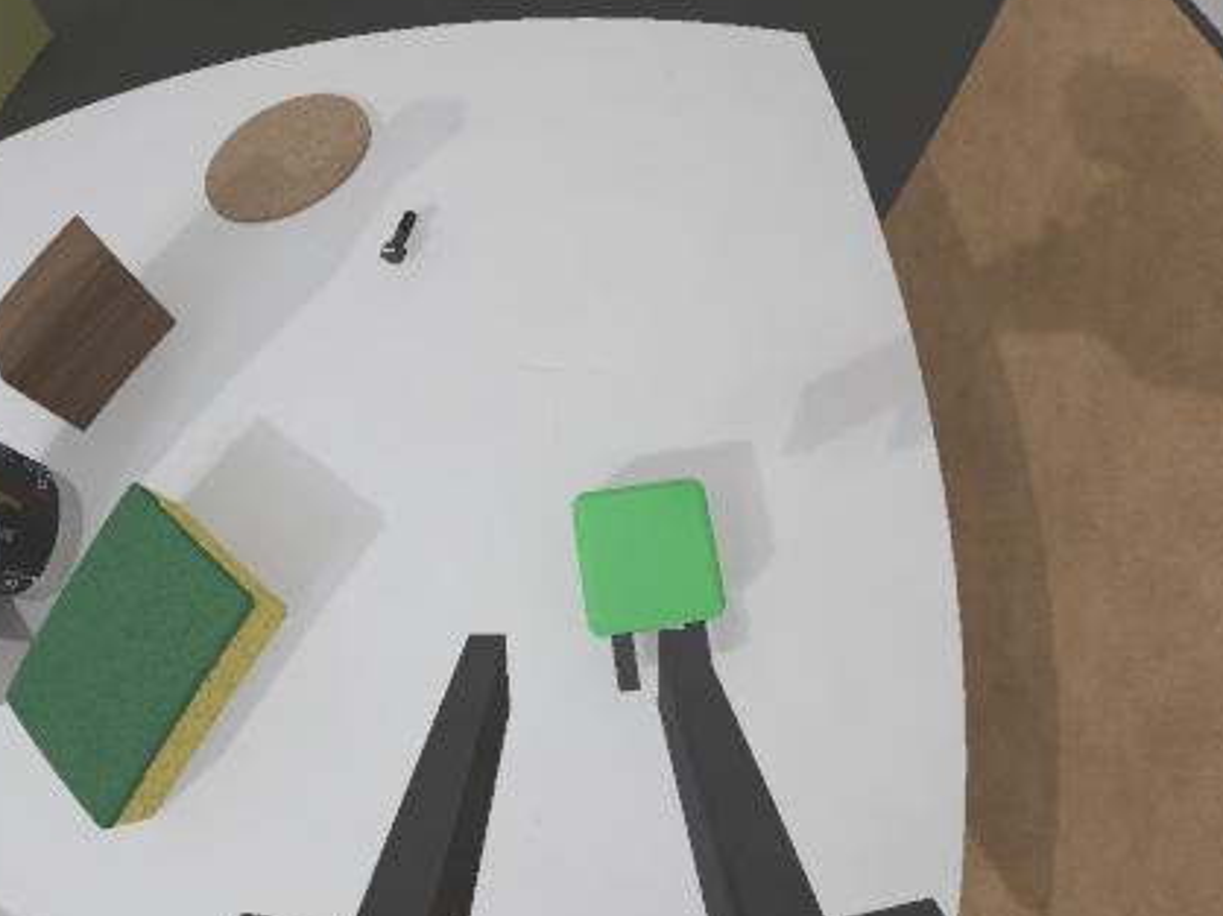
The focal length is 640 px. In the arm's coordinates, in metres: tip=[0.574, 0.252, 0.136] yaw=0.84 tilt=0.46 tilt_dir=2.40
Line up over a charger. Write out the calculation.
Charger: at (648, 566)
Going straight down, the gripper lands at: (581, 671)
Gap right in the image ≈ 0.019 m
Gap up in the image ≈ 0.029 m
Image right, in the arm's axes = (cos(yaw), sin(yaw)) = (cos(0.84), sin(0.84)) = (0.667, 0.745)
Image up, in the arm's axes = (-sin(yaw), cos(yaw)) = (-0.745, 0.667)
Move = gap right · image right + gap up · image up = 0.019 · (0.667, 0.745) + 0.029 · (-0.745, 0.667) = (-0.009, 0.033) m
Target = tip + move = (0.574, 0.252) + (-0.009, 0.033) = (0.565, 0.285) m
Length of the move = √((-0.009)² + 0.033²) = 0.034 m
Lined up before the move (within 0.02 m)? 0.034 ≥ 0.02, so no
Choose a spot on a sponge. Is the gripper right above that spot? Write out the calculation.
Sponge: at (138, 657)
Going straight down, the gripper lands at: (581, 671)
Gap right in the image ≈ -0.136 m
Gap up in the image ≈ -0.002 m
Image right, in the arm's axes = (cos(yaw), sin(yaw)) = (cos(0.84), sin(0.84)) = (0.667, 0.745)
Image up, in the arm's axes = (-sin(yaw), cos(yaw)) = (-0.745, 0.667)
Move = gap right · image right + gap up · image up = -0.136 · (0.667, 0.745) + (-0.002) · (-0.745, 0.667) = (-0.089, -0.103) m
Target = tip + move = (0.574, 0.252) + (-0.089, -0.103) = (0.485, 0.149) m
Length of the move = √((-0.089)² + (-0.103)²) = 0.136 m
Lined up (within 0.02 m)? 0.136 ≥ 0.02, so no
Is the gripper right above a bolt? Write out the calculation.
Bolt: at (402, 235)
Going straight down, the gripper lands at: (581, 671)
Gap right in the image ≈ -0.066 m
Gap up in the image ≈ 0.161 m
Image right, in the arm's axes = (cos(yaw), sin(yaw)) = (cos(0.84), sin(0.84)) = (0.667, 0.745)
Image up, in the arm's axes = (-sin(yaw), cos(yaw)) = (-0.745, 0.667)
Move = gap right · image right + gap up · image up = -0.066 · (0.667, 0.745) + 0.161 · (-0.745, 0.667) = (-0.164, 0.058) m
Target = tip + move = (0.574, 0.252) + (-0.164, 0.058) = (0.410, 0.310) m
Length of the move = √((-0.164)² + 0.058²) = 0.174 m
Lined up (within 0.02 m)? 0.174 ≥ 0.02, so no
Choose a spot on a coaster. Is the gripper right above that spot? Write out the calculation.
Coaster: at (288, 159)
Going straight down, the gripper lands at: (581, 671)
Gap right in the image ≈ -0.131 m
Gap up in the image ≈ 0.220 m
Image right, in the arm's axes = (cos(yaw), sin(yaw)) = (cos(0.84), sin(0.84)) = (0.667, 0.745)
Image up, in the arm's axes = (-sin(yaw), cos(yaw)) = (-0.745, 0.667)
Move = gap right · image right + gap up · image up = -0.131 · (0.667, 0.745) + 0.220 · (-0.745, 0.667) = (-0.251, 0.049) m
Target = tip + move = (0.574, 0.252) + (-0.251, 0.049) = (0.323, 0.301) m
Length of the move = √((-0.251)² + 0.049²) = 0.256 m
Lined up (within 0.02 m)? 0.256 ≥ 0.02, so no
